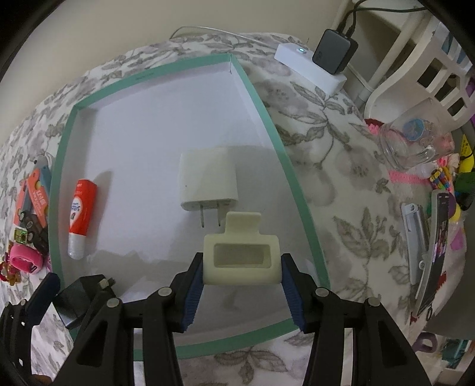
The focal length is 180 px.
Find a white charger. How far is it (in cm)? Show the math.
Pixel: (207, 172)
Edge pixels: (179, 190), (236, 184)
Apparent size = sqrt((236 - 179)^2 + (190 - 184)^2) = 57 px
True size: about 4.1 cm
Distance from the camera = focal length * true size / apparent size = 180 * 4.1 / 57 = 12.9 cm
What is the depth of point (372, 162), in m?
0.18
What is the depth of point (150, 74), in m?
0.17
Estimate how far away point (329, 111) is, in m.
0.20
